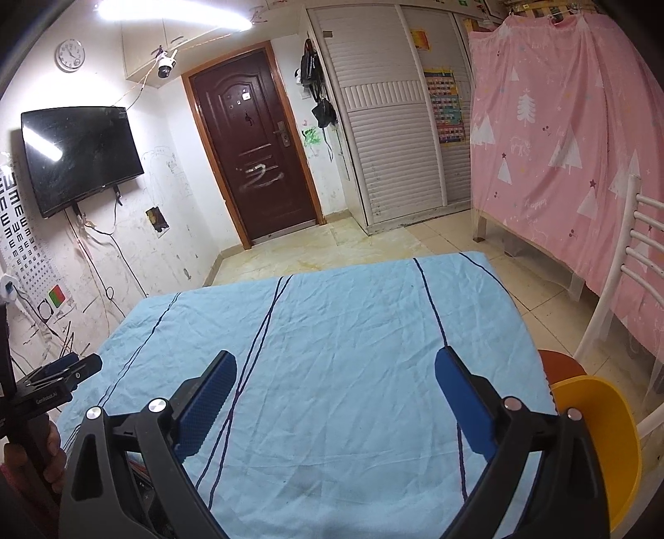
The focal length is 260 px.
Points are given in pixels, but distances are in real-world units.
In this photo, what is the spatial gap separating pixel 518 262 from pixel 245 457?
1.72 metres

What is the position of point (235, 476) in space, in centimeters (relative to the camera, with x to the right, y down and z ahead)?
(-6.6, 12.9, 12.4)

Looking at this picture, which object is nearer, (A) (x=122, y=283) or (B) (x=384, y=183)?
(A) (x=122, y=283)

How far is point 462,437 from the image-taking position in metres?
0.12

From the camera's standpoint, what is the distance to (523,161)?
947 millimetres

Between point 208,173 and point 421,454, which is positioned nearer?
point 421,454

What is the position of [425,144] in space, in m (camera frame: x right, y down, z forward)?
(0.748, -1.125, 1.754)

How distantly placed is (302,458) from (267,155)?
2.52 metres

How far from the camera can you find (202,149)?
1.97m

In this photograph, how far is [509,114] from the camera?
0.90m

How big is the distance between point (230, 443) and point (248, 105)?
259.7 cm

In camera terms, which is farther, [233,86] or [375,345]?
[233,86]

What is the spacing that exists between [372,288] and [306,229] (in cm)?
241.5

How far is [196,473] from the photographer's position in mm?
126

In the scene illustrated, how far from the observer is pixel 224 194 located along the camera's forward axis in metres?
2.25

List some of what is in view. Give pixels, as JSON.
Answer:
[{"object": "orange stool", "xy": [558, 363]}, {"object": "yellow bin", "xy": [598, 440]}]

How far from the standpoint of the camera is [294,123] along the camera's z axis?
2021 millimetres

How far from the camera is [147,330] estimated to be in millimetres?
305
